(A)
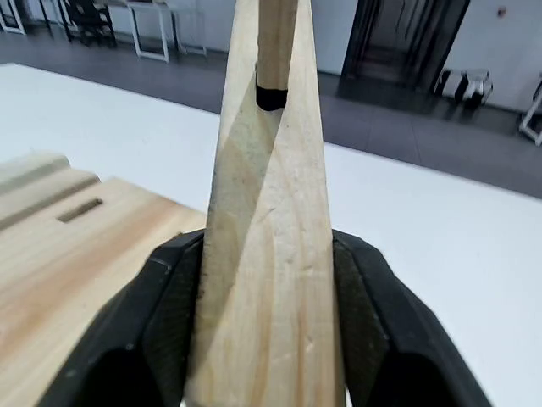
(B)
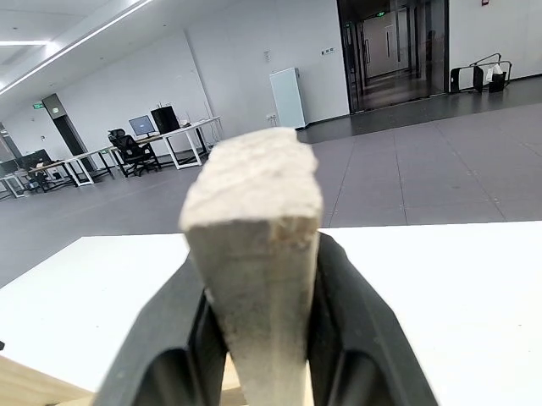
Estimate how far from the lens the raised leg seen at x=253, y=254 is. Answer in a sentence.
Seen from the camera, the raised leg seen at x=253, y=254 lies at a depth of 0.055 metres.

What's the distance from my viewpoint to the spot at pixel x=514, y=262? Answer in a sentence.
The z-distance from the camera to the spot at pixel x=514, y=262 is 0.274 metres.

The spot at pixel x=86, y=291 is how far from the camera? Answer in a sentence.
The estimated depth of the spot at pixel x=86, y=291 from the camera is 0.466 metres.

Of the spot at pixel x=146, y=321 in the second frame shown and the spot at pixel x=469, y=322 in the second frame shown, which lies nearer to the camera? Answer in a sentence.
Of the spot at pixel x=146, y=321 in the second frame shown and the spot at pixel x=469, y=322 in the second frame shown, the shallower in depth is the spot at pixel x=146, y=321 in the second frame shown.

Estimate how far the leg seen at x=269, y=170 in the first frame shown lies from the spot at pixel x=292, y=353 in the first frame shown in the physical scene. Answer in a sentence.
The estimated distance from the leg seen at x=269, y=170 in the first frame shown to the spot at pixel x=292, y=353 in the first frame shown is 0.058 metres.

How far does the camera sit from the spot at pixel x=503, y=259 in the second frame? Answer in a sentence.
The distance between the camera and the spot at pixel x=503, y=259 in the second frame comes out to 0.281 metres.

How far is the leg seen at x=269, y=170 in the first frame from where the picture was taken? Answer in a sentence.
The distance between the lens and the leg seen at x=269, y=170 in the first frame is 0.092 metres.

